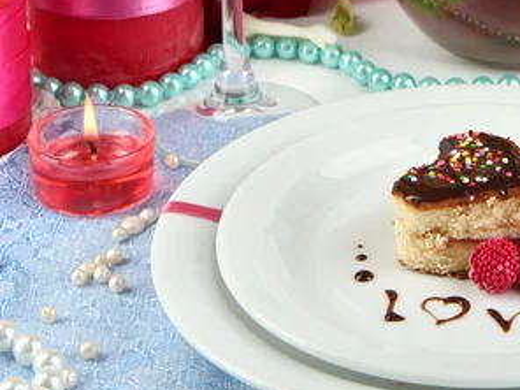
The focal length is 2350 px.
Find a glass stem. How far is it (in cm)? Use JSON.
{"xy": [232, 23], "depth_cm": 89.6}
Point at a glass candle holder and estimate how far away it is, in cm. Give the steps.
Position in the image: (92, 160)
Endpoints: (30, 167), (153, 153)
Size in the image = sqrt((153 - 30)^2 + (167 - 153)^2) = 124 px
True size ≈ 4.3 cm
Distance = focal length * true size / size in the image = 2350 * 4.3 / 124 = 81.5 cm
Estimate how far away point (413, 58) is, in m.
0.94
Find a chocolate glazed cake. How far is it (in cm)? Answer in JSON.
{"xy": [468, 202], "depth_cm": 75.5}
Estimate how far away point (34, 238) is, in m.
0.81
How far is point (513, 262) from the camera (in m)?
0.74
